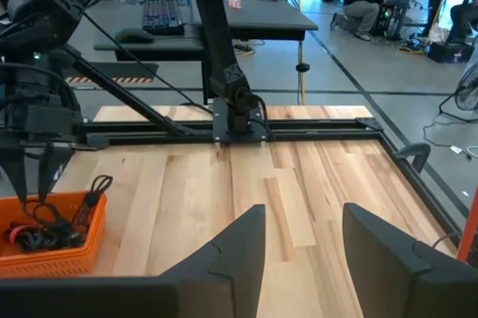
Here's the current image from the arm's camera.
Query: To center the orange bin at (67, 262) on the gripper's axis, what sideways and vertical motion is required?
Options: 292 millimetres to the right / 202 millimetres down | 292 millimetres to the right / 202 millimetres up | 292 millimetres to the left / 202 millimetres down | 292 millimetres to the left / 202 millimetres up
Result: 292 millimetres to the left / 202 millimetres down
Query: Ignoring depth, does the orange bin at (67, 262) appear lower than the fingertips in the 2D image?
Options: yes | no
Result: yes
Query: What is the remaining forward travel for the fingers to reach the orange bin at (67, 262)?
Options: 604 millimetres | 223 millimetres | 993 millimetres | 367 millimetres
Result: 223 millimetres
